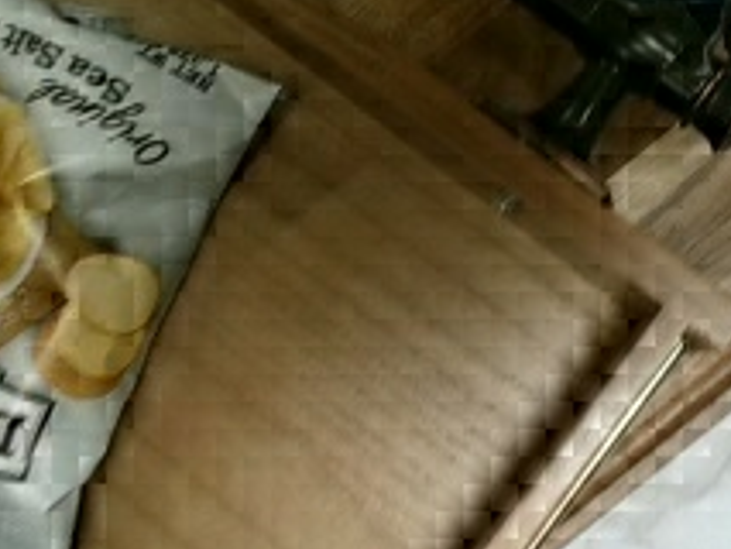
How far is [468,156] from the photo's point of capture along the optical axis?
28.4 centimetres

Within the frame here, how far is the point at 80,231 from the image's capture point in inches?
13.61

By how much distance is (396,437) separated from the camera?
1.188 ft

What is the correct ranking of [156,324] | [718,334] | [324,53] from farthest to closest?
[156,324], [324,53], [718,334]

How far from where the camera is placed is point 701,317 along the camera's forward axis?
0.267 meters

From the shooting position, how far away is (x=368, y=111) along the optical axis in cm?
37.1

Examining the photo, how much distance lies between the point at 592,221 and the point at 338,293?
0.119m

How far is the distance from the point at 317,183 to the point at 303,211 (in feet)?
0.035

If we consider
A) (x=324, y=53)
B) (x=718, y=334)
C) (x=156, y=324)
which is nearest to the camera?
(x=718, y=334)

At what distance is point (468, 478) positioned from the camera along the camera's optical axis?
35.7 cm

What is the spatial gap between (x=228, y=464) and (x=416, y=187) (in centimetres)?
11.4

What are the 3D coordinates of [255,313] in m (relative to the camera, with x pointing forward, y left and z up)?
(0.374, 0.037, -0.014)

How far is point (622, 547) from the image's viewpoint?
37.6 centimetres

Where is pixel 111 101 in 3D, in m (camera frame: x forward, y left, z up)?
(0.342, 0.077, 0.054)

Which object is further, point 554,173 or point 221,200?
point 221,200

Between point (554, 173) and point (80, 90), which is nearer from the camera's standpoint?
point (554, 173)

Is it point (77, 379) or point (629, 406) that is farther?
point (77, 379)

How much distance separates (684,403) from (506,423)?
64 millimetres

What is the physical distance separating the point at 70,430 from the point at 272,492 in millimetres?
68

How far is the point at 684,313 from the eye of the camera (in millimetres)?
268

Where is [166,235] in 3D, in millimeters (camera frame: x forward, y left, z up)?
(360, 64, 13)

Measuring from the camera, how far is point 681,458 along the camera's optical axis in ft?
1.227

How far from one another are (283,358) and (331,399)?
22mm
